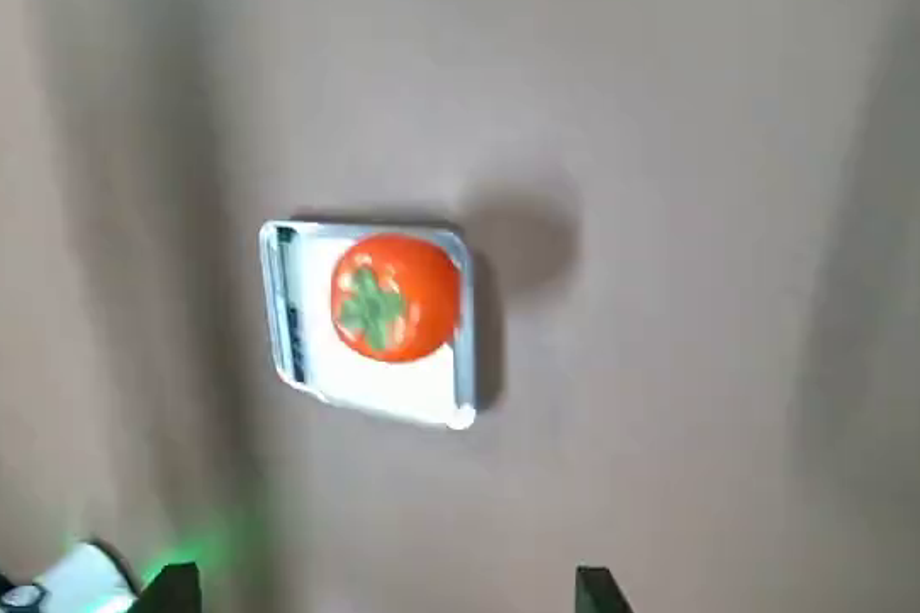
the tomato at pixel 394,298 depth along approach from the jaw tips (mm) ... 242
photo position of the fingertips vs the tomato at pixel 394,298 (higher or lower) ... lower
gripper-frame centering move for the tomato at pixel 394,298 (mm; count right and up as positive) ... -12, 54
